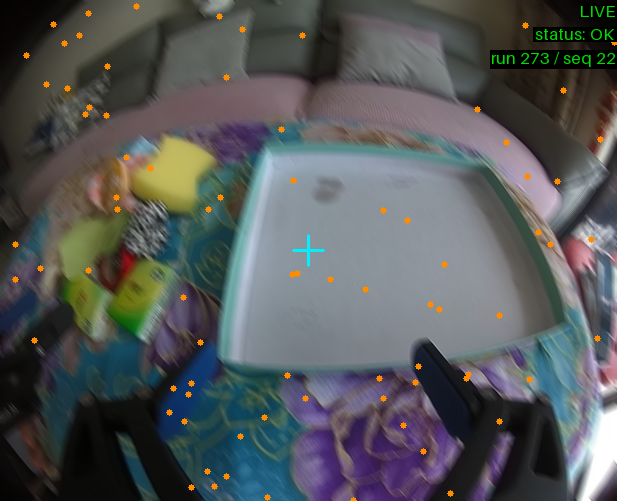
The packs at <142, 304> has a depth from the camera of 14.6cm.
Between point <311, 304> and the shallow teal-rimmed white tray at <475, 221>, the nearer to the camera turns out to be point <311, 304>.
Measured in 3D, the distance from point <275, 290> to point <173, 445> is 14.1cm.
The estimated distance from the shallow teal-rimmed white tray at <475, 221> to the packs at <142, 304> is 32.7cm.
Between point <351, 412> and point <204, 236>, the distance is 19.1cm.
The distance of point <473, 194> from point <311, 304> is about 24.8cm.
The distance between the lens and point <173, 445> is 10.8cm.
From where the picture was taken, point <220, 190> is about 24.0cm away.
